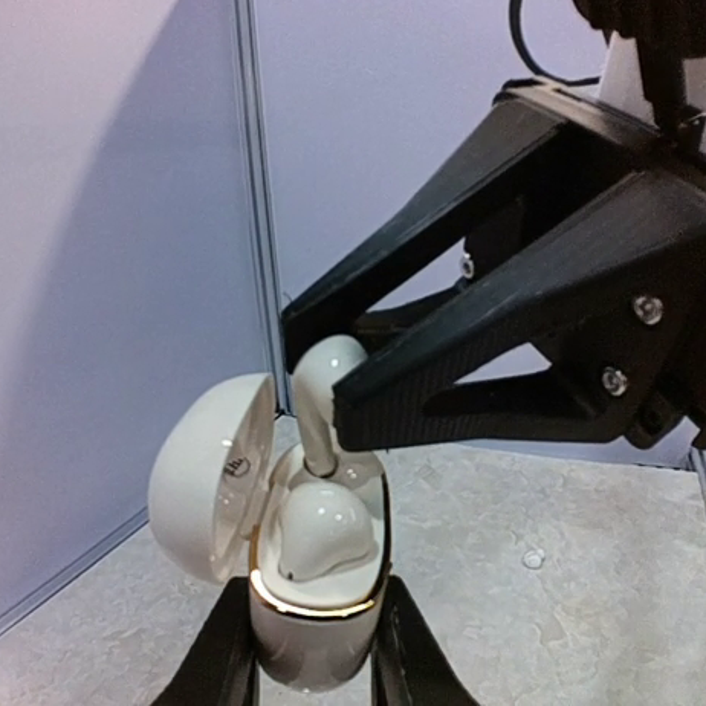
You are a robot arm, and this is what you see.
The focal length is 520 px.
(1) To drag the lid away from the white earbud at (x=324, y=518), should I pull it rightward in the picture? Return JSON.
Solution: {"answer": "no"}
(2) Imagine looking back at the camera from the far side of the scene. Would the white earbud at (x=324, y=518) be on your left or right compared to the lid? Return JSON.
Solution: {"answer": "left"}
